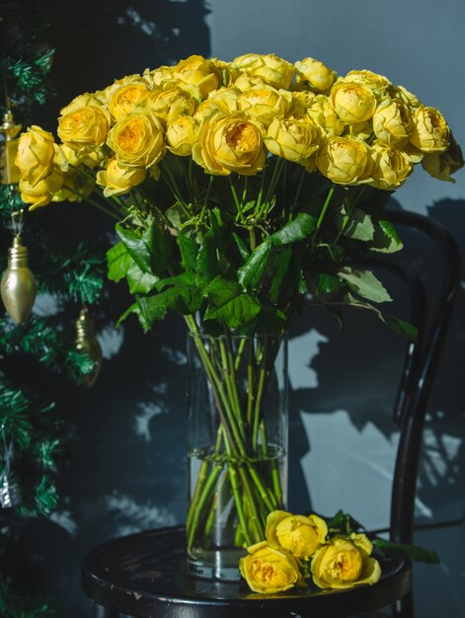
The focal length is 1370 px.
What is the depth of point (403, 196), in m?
1.76
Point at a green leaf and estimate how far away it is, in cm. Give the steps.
Position in the image: (406, 552)
Edge pixels: (373, 544), (438, 559)
Span in pixels = √((438 − 373)² + (559 − 544)²) = 67 px
True span ≈ 7.2 cm
Depth = focal length × true span ÷ span in pixels = 1370 × 7.2 ÷ 67 = 147.2 cm
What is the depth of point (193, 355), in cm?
145.3
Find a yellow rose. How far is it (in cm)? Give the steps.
Position in the image: (230, 145)
Edge pixels: (198, 138), (266, 152)
Span in pixels = √((266 − 198)² + (152 − 138)²) = 69 px
True span ≈ 6.4 cm
Depth = focal length × true span ÷ span in pixels = 1370 × 6.4 ÷ 69 = 127.1 cm
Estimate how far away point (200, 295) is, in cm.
135.7
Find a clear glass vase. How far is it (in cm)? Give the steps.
Position in the image: (233, 445)
Edge pixels: (223, 579), (243, 337)
Span in pixels = √((243 − 223)² + (579 − 337)²) = 243 px
True span ≈ 25.7 cm
Depth = focal length × true span ÷ span in pixels = 1370 × 25.7 ÷ 243 = 144.9 cm
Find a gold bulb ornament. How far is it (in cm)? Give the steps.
Position in the image: (88, 346)
Edge pixels: (83, 308), (93, 383)
Span in pixels = √((93 − 83)² + (383 − 308)²) = 76 px
True span ≈ 9.0 cm
Depth = focal length × true span ÷ span in pixels = 1370 × 9.0 ÷ 76 = 162.2 cm
